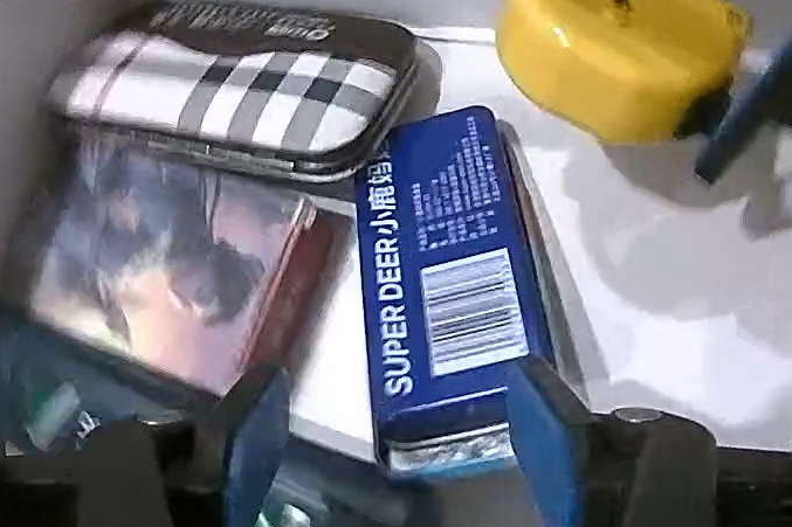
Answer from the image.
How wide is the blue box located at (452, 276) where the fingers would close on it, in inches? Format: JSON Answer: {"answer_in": 1.6}
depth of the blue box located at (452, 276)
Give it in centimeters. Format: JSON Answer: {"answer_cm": 20.4}
